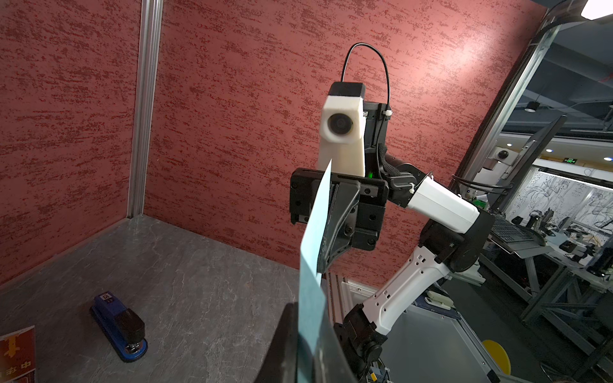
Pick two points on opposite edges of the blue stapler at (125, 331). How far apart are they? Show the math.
Actual span ≈ 15.0 cm
Opposite edges: (101, 294), (142, 356)
Span in pixels = √((142 - 101)² + (356 - 294)²) = 74 px
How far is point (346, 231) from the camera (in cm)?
21.3
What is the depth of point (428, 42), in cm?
60.9
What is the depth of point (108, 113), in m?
0.57
